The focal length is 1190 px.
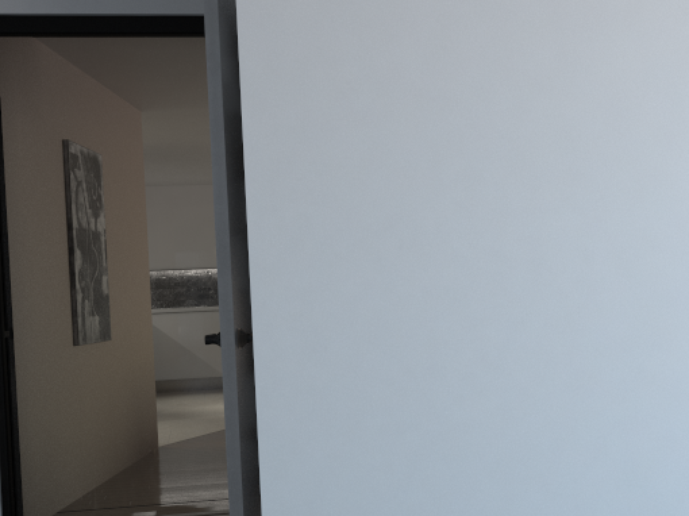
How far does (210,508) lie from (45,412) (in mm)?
982

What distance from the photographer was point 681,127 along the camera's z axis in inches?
110

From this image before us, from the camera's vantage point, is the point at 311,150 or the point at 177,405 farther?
the point at 177,405

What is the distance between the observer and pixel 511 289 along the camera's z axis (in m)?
2.80

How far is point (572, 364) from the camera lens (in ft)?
9.16

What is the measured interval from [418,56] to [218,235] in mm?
905

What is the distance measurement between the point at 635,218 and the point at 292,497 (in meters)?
1.05

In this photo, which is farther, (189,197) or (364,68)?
(189,197)

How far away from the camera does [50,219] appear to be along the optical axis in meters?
6.59

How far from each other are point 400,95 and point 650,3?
63 centimetres

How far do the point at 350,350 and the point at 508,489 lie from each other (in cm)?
50

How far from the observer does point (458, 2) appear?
2.83 meters

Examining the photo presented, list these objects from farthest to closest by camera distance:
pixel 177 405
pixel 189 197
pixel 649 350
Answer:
1. pixel 189 197
2. pixel 177 405
3. pixel 649 350

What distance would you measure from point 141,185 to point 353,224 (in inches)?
248

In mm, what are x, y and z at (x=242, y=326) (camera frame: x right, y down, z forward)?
(-301, 205, 3586)

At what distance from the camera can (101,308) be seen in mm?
7443

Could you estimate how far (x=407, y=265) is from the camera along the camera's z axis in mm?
2812

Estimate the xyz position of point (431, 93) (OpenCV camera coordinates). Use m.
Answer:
(0.21, -0.39, 2.82)

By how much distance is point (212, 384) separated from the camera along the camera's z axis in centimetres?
1452

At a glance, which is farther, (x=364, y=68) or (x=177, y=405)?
(x=177, y=405)

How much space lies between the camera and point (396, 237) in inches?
111

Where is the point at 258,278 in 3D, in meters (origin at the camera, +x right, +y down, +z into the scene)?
(-0.20, 0.05, 2.83)

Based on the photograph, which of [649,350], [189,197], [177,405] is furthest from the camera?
[189,197]
